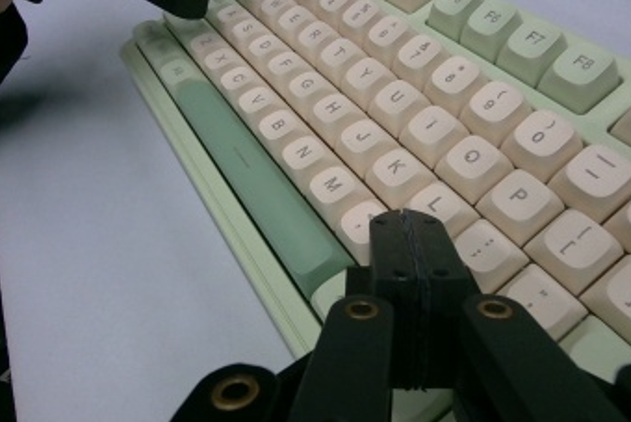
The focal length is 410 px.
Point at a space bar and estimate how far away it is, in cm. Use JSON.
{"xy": [310, 253], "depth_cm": 12.1}
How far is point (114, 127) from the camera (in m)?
0.218
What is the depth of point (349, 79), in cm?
15.4
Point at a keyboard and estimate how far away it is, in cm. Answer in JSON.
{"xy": [349, 106], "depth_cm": 14.7}
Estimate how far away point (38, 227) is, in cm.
19.0
